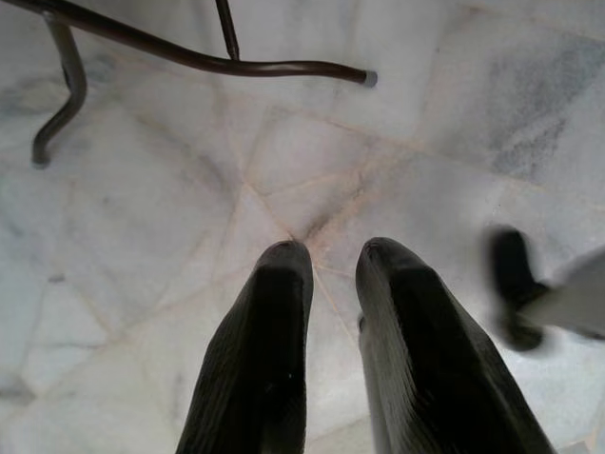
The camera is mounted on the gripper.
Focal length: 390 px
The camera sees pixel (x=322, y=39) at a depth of 67.2 cm.
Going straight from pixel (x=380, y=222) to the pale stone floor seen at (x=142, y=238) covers 42.9 cm.
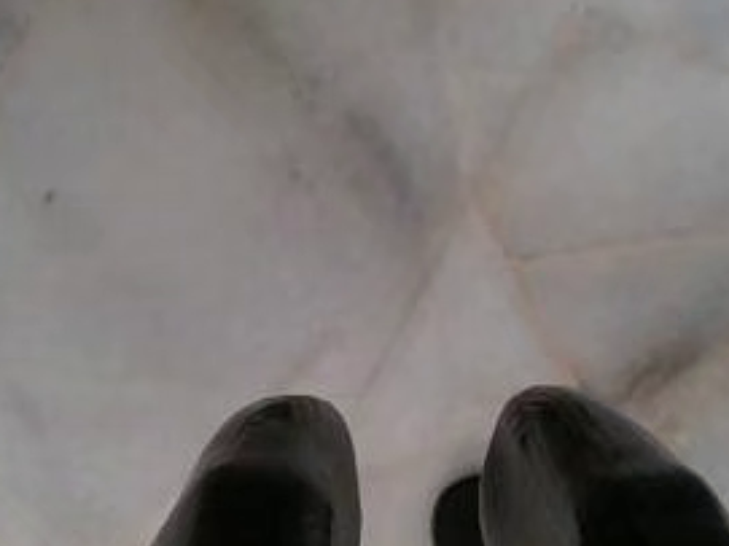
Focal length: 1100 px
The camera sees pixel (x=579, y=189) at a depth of 66.8 cm.
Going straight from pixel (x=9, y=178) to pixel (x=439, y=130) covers 27.5 cm.
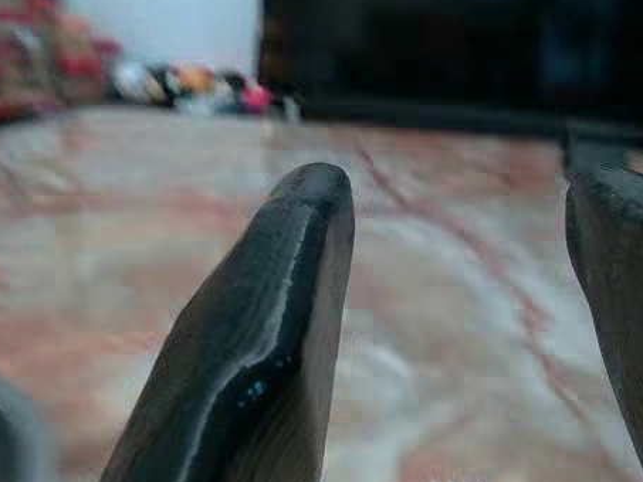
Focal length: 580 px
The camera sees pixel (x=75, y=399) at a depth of 26.5 cm.
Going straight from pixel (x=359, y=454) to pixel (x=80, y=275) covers 22.5 cm.
